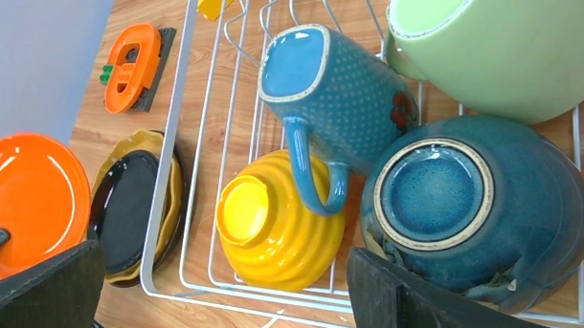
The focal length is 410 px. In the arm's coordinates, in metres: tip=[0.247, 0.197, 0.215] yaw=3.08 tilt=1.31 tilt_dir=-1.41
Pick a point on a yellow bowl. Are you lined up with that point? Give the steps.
Yellow bowl: at (279, 238)
Where the gripper would land, going straight down: (417, 300)
Offset right in the image ≈ -0.072 m
Offset up in the image ≈ 0.046 m
Image right, in the arm's axes = (cos(yaw), sin(yaw)) = (cos(3.08), sin(3.08)) = (-0.998, 0.062)
Image up, in the arm's axes = (-sin(yaw), cos(yaw)) = (-0.062, -0.998)
Move = offset right × image right + offset up × image up = -0.072 × (-0.998, 0.062) + 0.046 × (-0.062, -0.998) = (0.069, -0.050) m
Goal = tip + move = (0.247, 0.197) + (0.069, -0.050) = (0.316, 0.147) m
Distance to move = √(0.069² + (-0.050)²) = 0.085 m
Lined up (within 0.02 m)? 0.085 ≥ 0.02, so no
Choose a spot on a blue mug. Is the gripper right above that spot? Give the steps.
Blue mug: at (476, 202)
Where the gripper would land, going straight down: (417, 300)
Offset right in the image ≈ 0.066 m
Offset up in the image ≈ 0.033 m
Image right, in the arm's axes = (cos(yaw), sin(yaw)) = (cos(3.08), sin(3.08)) = (-0.998, 0.062)
Image up, in the arm's axes = (-sin(yaw), cos(yaw)) = (-0.062, -0.998)
Move = offset right × image right + offset up × image up = 0.066 × (-0.998, 0.062) + 0.033 × (-0.062, -0.998) = (-0.068, -0.029) m
Goal = tip + move = (0.247, 0.197) + (-0.068, -0.029) = (0.179, 0.168) m
Distance to move = √((-0.068)² + (-0.029)²) = 0.074 m
Lined up (within 0.02 m)? 0.074 ≥ 0.02, so no
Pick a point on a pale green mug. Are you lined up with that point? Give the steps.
Pale green mug: at (510, 37)
Where the gripper would land, going straight down: (417, 300)
Offset right in the image ≈ 0.097 m
Offset up in the image ≈ 0.098 m
Image right, in the arm's axes = (cos(yaw), sin(yaw)) = (cos(3.08), sin(3.08)) = (-0.998, 0.062)
Image up, in the arm's axes = (-sin(yaw), cos(yaw)) = (-0.062, -0.998)
Move = offset right × image right + offset up × image up = 0.097 × (-0.998, 0.062) + 0.098 × (-0.062, -0.998) = (-0.103, -0.092) m
Goal = tip + move = (0.247, 0.197) + (-0.103, -0.092) = (0.144, 0.105) m
Distance to move = √((-0.103)² + (-0.092)²) = 0.138 m
Lined up (within 0.02 m)? 0.138 ≥ 0.02, so no
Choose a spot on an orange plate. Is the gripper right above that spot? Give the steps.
Orange plate: at (22, 185)
Where the gripper would land, going straight down: (417, 300)
Offset right in the image ≈ -0.338 m
Offset up in the image ≈ 0.132 m
Image right, in the arm's axes = (cos(yaw), sin(yaw)) = (cos(3.08), sin(3.08)) = (-0.998, 0.062)
Image up, in the arm's axes = (-sin(yaw), cos(yaw)) = (-0.062, -0.998)
Move = offset right × image right + offset up × image up = -0.338 × (-0.998, 0.062) + 0.132 × (-0.062, -0.998) = (0.329, -0.153) m
Goal = tip + move = (0.247, 0.197) + (0.329, -0.153) = (0.576, 0.044) m
Distance to move = √(0.329² + (-0.153)²) = 0.363 m
Lined up (within 0.02 m)? 0.363 ≥ 0.02, so no
